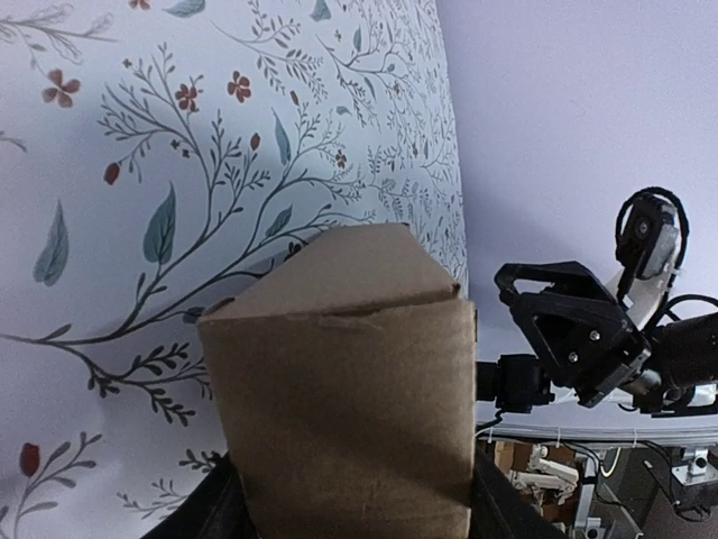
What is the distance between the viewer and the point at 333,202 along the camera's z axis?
253 mm

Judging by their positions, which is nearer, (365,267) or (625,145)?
(365,267)

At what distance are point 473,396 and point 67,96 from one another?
146 millimetres

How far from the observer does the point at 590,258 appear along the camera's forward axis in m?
0.619

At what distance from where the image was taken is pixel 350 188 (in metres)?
0.274

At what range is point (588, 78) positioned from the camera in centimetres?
55.6

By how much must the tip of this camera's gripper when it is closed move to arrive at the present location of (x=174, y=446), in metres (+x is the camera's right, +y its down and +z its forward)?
(-0.074, 0.022, 0.040)

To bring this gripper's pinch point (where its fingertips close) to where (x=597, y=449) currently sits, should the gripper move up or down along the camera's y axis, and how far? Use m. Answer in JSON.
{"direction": "down", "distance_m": 0.362}

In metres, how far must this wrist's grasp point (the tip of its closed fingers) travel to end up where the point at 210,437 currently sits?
0.091

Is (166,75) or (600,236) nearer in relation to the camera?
(166,75)

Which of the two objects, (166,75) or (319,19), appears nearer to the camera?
(166,75)

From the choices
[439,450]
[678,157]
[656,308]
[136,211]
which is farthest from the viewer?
[678,157]

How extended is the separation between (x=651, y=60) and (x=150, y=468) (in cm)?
85.9

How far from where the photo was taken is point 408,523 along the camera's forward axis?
0.072 meters

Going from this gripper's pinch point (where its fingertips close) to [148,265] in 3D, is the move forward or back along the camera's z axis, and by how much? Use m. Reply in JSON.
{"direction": "forward", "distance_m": 0.037}

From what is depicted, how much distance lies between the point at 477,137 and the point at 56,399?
2.375 feet

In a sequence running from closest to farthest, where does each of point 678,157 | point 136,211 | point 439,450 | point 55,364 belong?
1. point 439,450
2. point 55,364
3. point 136,211
4. point 678,157

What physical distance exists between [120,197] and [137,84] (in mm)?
45

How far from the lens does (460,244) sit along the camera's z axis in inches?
24.88

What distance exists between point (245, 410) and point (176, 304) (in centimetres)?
8.9

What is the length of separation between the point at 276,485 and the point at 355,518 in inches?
0.74

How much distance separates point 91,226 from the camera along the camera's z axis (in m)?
0.107

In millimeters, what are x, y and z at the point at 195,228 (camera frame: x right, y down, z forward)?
(-67, -15, 150)

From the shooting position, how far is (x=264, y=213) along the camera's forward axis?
0.190 metres

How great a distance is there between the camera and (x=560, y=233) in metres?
0.637

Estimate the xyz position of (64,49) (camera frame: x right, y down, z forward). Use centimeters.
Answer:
(-9.9, -7.3, 9.0)

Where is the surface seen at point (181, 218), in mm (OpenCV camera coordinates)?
(-70, -18, 143)
